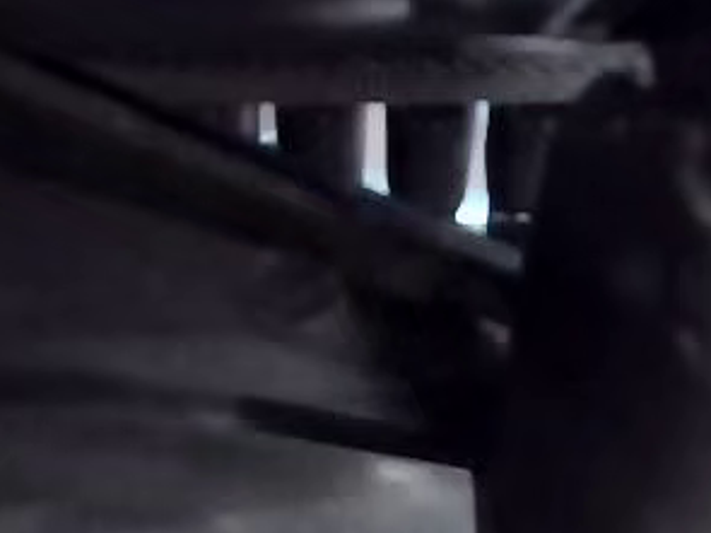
1. Which one is farther, camera-wise: the surface at (51, 1) or the surface at (239, 208)?
the surface at (239, 208)
2. How far is the surface at (288, 61) from me, looking through this camera?
6.3 centimetres
3. Find the depth of the surface at (56, 232).
7.4 centimetres
